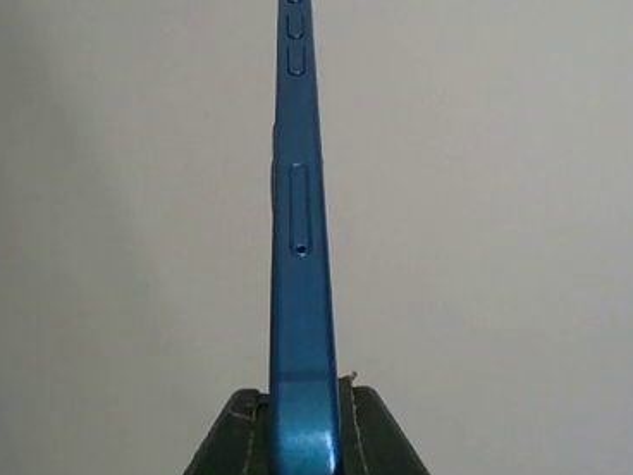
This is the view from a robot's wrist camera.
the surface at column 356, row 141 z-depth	0.494 m
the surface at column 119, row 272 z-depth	0.534 m
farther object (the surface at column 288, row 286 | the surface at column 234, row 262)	The surface at column 234, row 262
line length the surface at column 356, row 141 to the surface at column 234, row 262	0.132 m
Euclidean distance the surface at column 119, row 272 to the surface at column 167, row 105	0.138 m
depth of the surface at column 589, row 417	0.501 m
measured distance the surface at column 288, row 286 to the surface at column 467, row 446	0.470 m
